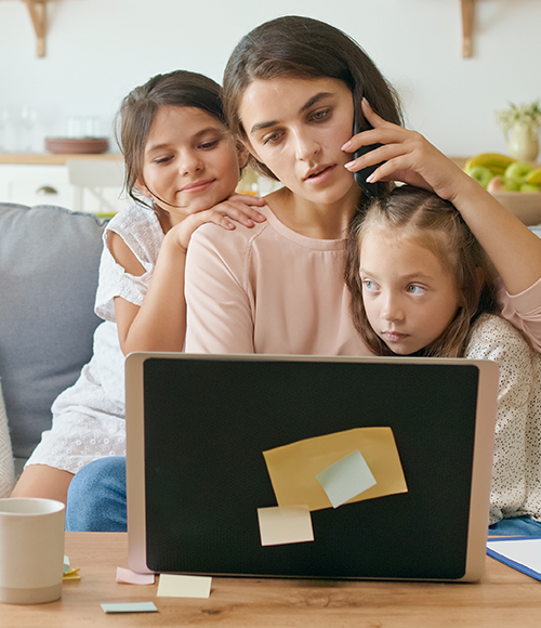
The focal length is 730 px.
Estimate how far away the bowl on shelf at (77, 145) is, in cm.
447.3
